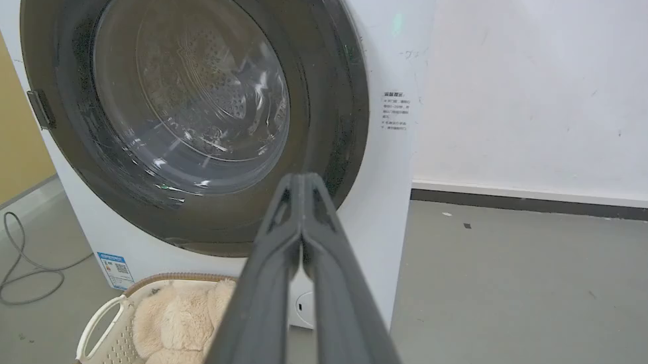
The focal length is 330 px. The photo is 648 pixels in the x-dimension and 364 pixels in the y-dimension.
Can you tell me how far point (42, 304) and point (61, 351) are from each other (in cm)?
17.0

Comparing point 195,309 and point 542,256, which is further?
point 542,256

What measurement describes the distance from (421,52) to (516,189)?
0.761 metres

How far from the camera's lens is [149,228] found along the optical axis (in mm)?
511

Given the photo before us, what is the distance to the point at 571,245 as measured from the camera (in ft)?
2.860

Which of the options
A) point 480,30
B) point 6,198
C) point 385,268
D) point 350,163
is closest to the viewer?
point 350,163

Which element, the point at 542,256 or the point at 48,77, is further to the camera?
the point at 542,256

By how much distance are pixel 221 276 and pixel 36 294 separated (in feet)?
1.773

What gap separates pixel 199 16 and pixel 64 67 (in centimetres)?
21.4

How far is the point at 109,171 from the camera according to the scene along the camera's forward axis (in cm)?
48.3

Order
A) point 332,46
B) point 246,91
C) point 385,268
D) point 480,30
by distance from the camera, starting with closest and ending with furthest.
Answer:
1. point 332,46
2. point 246,91
3. point 385,268
4. point 480,30

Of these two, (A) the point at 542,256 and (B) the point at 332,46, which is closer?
(B) the point at 332,46

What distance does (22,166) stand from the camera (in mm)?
951

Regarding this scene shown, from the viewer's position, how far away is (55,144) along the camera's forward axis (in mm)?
502

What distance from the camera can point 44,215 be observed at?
991 millimetres

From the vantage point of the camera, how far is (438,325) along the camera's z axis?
2.229 ft

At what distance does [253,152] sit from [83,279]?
63.8 cm

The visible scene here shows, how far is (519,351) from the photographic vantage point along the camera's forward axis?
63.6cm

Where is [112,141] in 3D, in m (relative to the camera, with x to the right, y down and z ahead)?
(-0.336, -0.064, 0.481)

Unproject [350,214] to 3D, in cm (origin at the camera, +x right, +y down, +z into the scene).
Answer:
(3.7, 4.6, 47.1)

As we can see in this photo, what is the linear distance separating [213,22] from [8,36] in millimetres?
328

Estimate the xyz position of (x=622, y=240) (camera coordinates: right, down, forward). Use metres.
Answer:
(0.778, 0.153, 0.884)

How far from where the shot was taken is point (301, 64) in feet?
1.148
